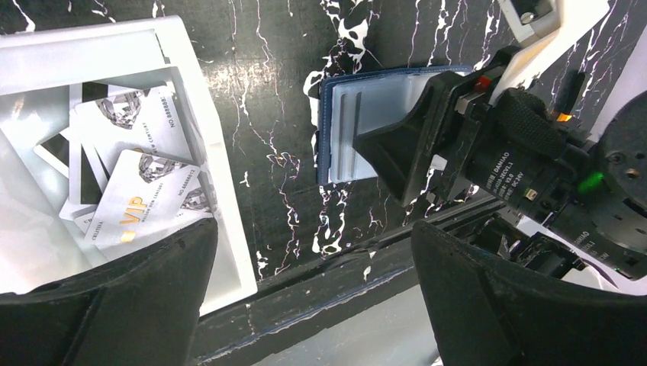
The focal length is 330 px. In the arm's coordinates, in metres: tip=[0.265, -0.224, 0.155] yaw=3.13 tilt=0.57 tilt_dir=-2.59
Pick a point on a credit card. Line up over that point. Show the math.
Credit card: at (151, 179)
Where the gripper would land: (227, 121)
Gap right in the image ≈ -0.062 m
Gap up in the image ≈ -0.027 m
Image right, in the arm's axes = (cos(yaw), sin(yaw)) = (cos(3.13), sin(3.13)) = (-1.000, 0.012)
Image up, in the arm's axes = (-sin(yaw), cos(yaw)) = (-0.012, -1.000)
Move = gap right × image right + gap up × image up = -0.062 × (-1.000, 0.012) + (-0.027) × (-0.012, -1.000) = (0.062, 0.026) m
New position = tip + move = (0.265, -0.224) + (0.062, 0.026) = (0.327, -0.198) m
Distance to move = √(0.062² + 0.026²) = 0.067 m
Lined up already (within 0.02 m)? 0.067 ≥ 0.02, so no
